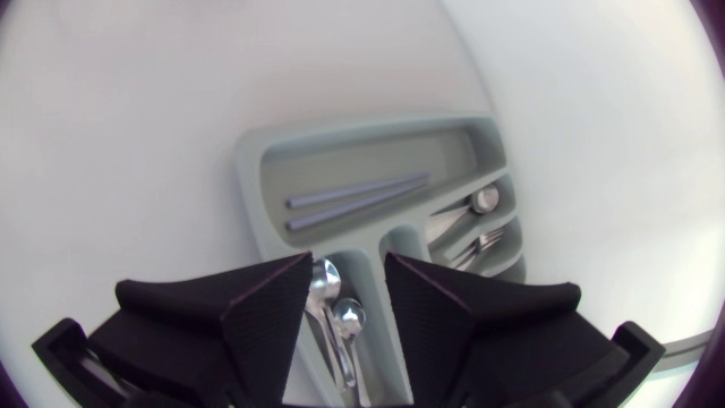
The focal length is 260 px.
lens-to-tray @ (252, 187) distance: 14.7 cm
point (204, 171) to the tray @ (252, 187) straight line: 4.5 cm
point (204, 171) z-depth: 15.8 cm
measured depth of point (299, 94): 21.3 cm
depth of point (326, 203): 20.8 cm
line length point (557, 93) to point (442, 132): 33.1 cm
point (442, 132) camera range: 32.5 cm
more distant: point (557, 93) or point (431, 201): point (557, 93)
